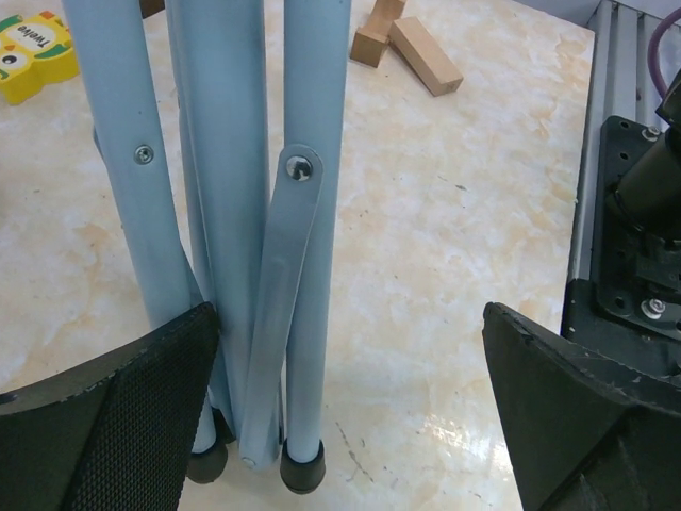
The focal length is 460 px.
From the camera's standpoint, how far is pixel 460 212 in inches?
12.44

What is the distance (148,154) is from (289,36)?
43mm

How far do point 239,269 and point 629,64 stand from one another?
482 mm

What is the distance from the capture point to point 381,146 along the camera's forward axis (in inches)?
13.22

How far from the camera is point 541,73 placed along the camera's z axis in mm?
416

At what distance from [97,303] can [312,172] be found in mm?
192

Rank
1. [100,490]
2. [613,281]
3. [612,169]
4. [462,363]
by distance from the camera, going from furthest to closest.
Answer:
1. [612,169]
2. [613,281]
3. [462,363]
4. [100,490]

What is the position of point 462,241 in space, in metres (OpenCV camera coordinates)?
(0.081, -0.009, 0.303)

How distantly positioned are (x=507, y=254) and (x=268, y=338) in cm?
21.6

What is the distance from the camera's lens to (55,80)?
1.041 feet

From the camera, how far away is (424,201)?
315mm

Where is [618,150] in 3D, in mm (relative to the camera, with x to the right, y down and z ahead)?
(223, -84, 361)

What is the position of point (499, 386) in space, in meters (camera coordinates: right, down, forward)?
(0.046, 0.038, 0.131)

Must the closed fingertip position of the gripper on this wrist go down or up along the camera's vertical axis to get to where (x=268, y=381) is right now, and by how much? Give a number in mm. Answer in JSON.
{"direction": "down", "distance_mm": 21}

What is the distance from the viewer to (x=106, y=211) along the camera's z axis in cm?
27.3

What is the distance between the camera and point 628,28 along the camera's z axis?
478 mm

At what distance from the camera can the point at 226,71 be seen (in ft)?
0.33

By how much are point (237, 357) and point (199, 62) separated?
0.304 feet

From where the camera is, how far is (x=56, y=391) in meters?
0.08

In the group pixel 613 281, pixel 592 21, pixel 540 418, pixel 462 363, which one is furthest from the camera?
pixel 592 21

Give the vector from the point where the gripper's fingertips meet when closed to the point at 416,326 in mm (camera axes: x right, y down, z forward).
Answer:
(41, 22, 117)

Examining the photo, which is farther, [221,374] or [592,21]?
[592,21]

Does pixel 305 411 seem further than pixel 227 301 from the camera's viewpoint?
Yes

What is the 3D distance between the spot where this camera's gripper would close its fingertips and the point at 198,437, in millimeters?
76

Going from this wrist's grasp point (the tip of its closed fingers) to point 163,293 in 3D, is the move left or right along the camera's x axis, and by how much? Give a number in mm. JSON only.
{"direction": "left", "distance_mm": 52}

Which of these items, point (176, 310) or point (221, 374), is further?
point (221, 374)

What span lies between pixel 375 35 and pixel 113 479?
14.49 inches
